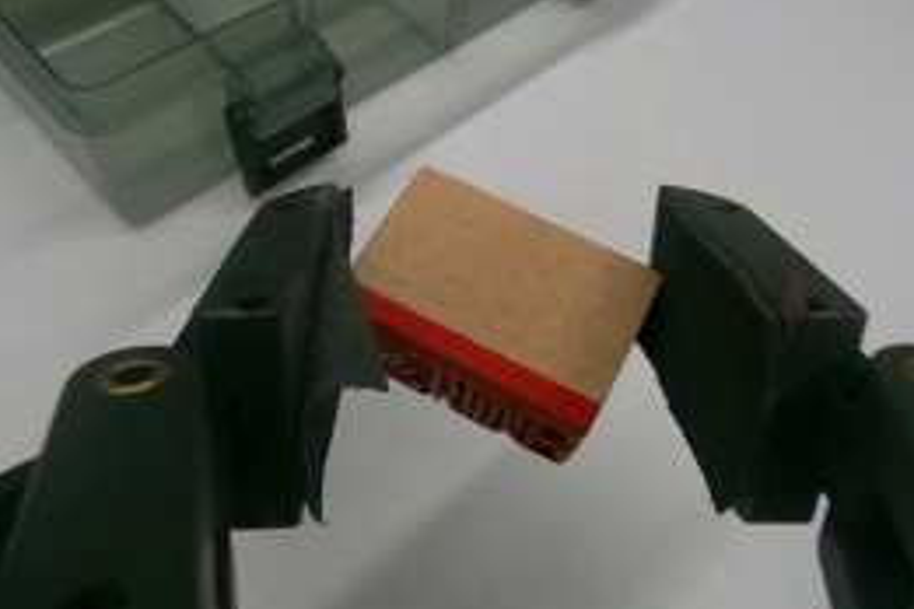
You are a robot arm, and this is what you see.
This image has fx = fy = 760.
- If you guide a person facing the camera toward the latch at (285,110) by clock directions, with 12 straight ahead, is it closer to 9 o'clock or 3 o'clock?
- 3 o'clock
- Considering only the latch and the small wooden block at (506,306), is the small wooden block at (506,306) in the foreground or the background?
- The foreground
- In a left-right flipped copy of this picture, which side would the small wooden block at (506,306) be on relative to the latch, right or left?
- Left
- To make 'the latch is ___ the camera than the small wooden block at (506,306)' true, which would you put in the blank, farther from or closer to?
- Farther from
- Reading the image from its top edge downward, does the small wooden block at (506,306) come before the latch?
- No
